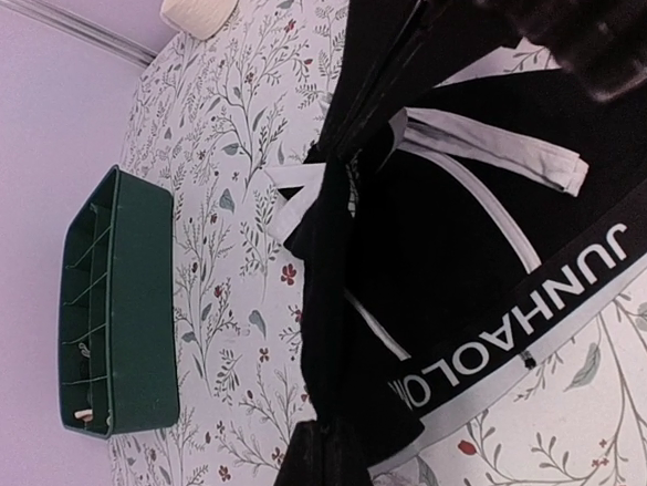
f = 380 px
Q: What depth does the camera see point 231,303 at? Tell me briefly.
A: Roughly 13.0 in from the viewpoint.
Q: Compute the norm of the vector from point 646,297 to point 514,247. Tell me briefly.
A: approx 3.1 in
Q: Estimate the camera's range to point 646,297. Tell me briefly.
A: 5.4 in or so.
